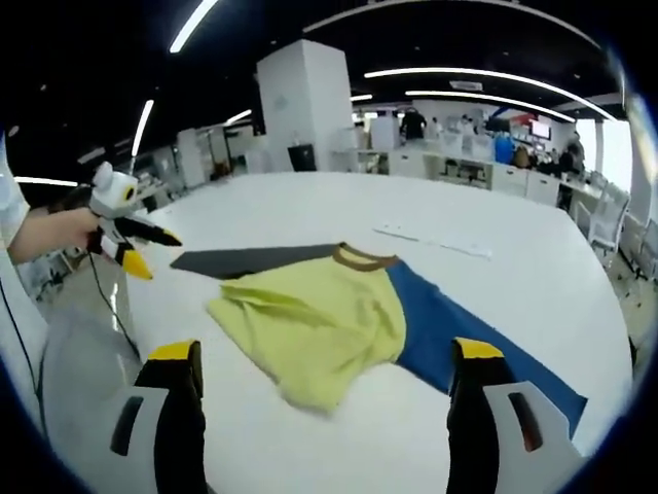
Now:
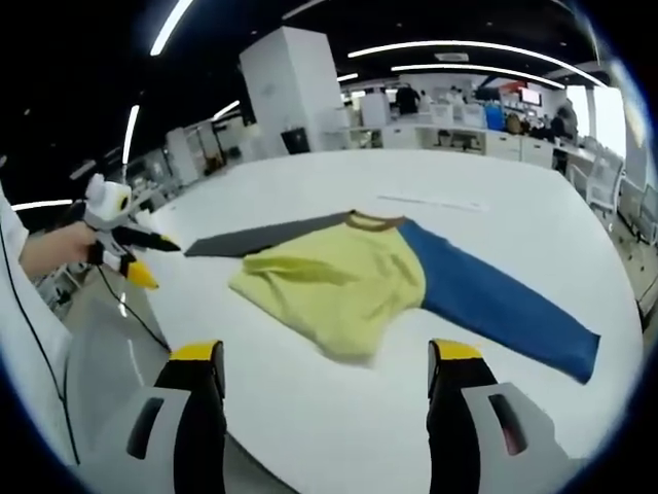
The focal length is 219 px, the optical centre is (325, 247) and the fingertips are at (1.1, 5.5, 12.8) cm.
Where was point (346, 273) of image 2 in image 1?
[322, 315]
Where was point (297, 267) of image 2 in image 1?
[273, 301]
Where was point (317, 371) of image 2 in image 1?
[277, 415]
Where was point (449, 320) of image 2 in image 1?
[424, 379]
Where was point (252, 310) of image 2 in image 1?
[223, 338]
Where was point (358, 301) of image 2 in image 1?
[329, 349]
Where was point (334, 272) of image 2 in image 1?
[309, 313]
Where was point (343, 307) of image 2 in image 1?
[313, 353]
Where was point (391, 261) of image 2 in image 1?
[372, 308]
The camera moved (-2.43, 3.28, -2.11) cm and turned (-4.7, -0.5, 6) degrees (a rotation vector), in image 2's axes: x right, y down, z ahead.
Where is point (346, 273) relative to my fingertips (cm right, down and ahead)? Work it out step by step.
Match in image 1: (322, 315)
Lens distortion: too large to triangulate
Depth by eye ≈ 32.8 cm
Right of the camera ≈ 3.3 cm
Down from the camera ≈ 3.8 cm
Offset = (right, down, depth) - fingertips = (3.3, 3.8, 32.8) - (1.1, 5.5, 12.8) = (2.2, -1.7, 20.0) cm
If I closed now, would that point be between the fingertips? no
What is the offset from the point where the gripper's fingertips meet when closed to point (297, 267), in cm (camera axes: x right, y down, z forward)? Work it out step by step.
Match in image 1: (273, 301)
Lens distortion: too large to triangulate
Depth by eye ≈ 35.3 cm
Right of the camera = (x - centre x) · depth / focal length = (297 - 325) · 35.3 / 219 = -4.5 cm
Down from the camera = (y - centre y) · depth / focal length = (267 - 247) · 35.3 / 219 = 3.2 cm
Offset = (right, down, depth) - fingertips = (-4.5, 3.2, 35.3) - (1.1, 5.5, 12.8) = (-5.6, -2.3, 22.5) cm
If I closed now, would that point be between the fingertips? no
